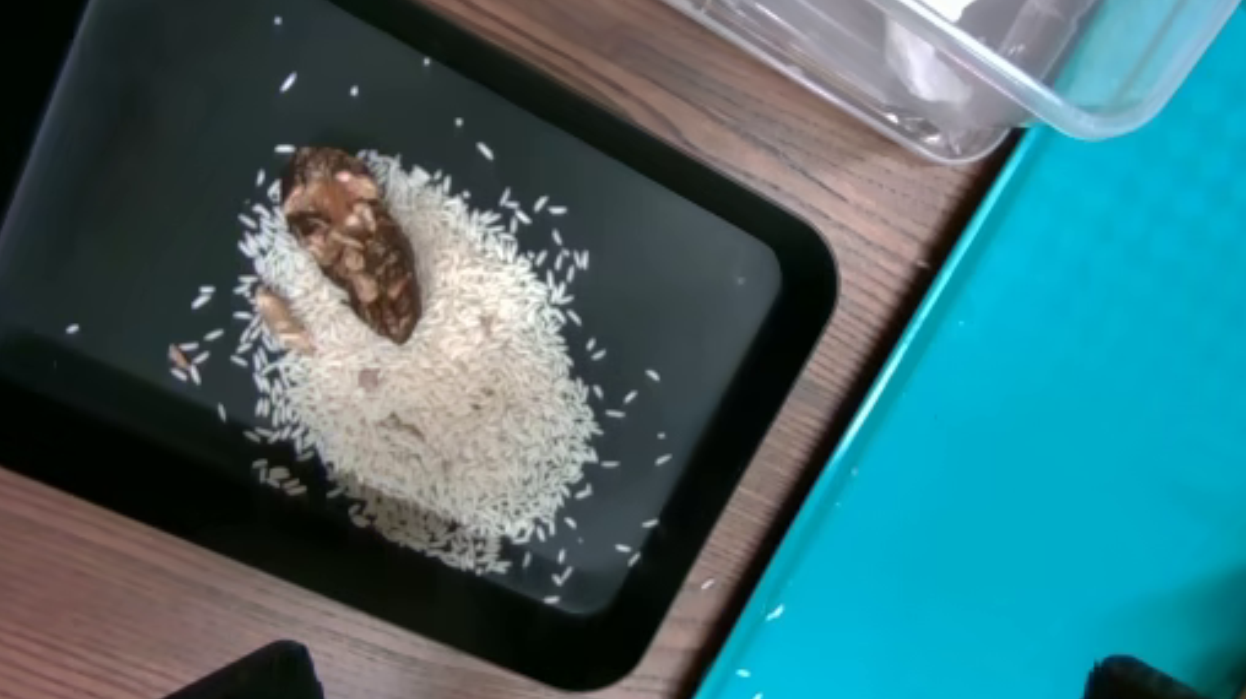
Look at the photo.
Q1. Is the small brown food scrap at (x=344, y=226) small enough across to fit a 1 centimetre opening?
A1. No

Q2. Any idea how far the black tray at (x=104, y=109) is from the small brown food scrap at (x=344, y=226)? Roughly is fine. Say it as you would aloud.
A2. Nine centimetres

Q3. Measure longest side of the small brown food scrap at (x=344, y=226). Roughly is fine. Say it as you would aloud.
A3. Seven centimetres

